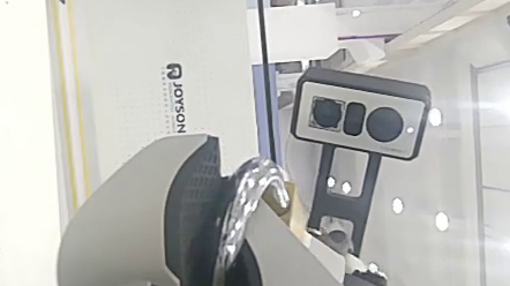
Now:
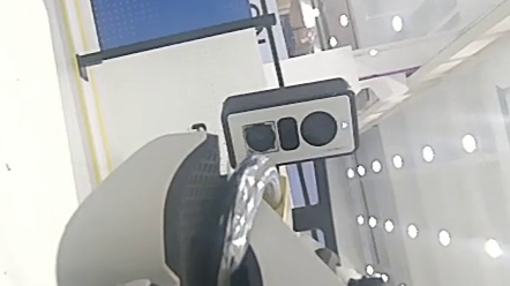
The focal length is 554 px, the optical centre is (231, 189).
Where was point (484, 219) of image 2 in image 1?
[437, 193]
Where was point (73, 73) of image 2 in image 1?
out of view
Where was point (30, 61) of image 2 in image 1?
out of view
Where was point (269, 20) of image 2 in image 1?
out of view
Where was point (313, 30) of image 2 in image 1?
out of view
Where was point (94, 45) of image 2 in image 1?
out of view
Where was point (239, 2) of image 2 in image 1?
out of view
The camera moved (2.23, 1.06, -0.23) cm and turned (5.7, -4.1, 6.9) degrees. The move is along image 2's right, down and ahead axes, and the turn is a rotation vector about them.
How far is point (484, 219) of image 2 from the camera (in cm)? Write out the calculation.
Match in image 1: (437, 193)
Lens distortion: small
Corrected for the turn = (437, 193) rotated by (-5.7, 4.1, -6.9) degrees = (487, 221)
Parallax in x = 487 - 484 = 3 px, too small to triangulate
Depth by eye ≈ 552.7 cm
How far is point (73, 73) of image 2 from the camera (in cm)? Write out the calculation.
Match in image 1: out of view, so can't triangulate
Depth by eye ≈ 321.8 cm
